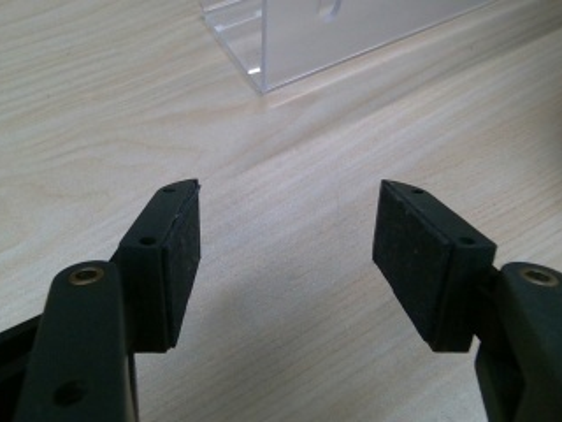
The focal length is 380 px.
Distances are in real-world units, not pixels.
Query: how far apart the spot at pixel (x=20, y=71) and the spot at pixel (x=202, y=261)
Answer in a sentence.
Result: The real-world distance between the spot at pixel (x=20, y=71) and the spot at pixel (x=202, y=261) is approximately 13.0 cm.
Query: What's the depth to the spot at pixel (x=385, y=243)? Answer in a sentence.
Result: The z-distance from the camera to the spot at pixel (x=385, y=243) is 10.1 cm.
Query: Depth estimate for the spot at pixel (x=466, y=120), please. Answer in a sentence.
Result: The camera's distance to the spot at pixel (x=466, y=120) comes out to 16.8 cm.
Query: Which is at a greater distance from the camera, the spot at pixel (x=20, y=71) or the spot at pixel (x=202, y=261)? Answer in a sentence.
Result: Comparing the spot at pixel (x=20, y=71) with the spot at pixel (x=202, y=261), the object at greater depth is the spot at pixel (x=20, y=71).
Query: Along the viewing direction, how far away is the spot at pixel (x=353, y=371)? Answer in a sentence.
Result: The z-distance from the camera to the spot at pixel (x=353, y=371) is 11.7 cm.
